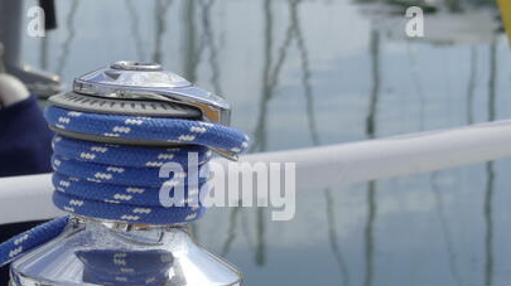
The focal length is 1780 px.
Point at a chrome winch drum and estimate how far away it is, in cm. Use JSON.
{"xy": [129, 258], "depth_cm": 103.7}
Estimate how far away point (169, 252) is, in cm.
104.8
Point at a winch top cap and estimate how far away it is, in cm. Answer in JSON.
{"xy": [150, 87], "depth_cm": 105.0}
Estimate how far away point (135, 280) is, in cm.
102.6
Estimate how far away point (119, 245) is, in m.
1.04
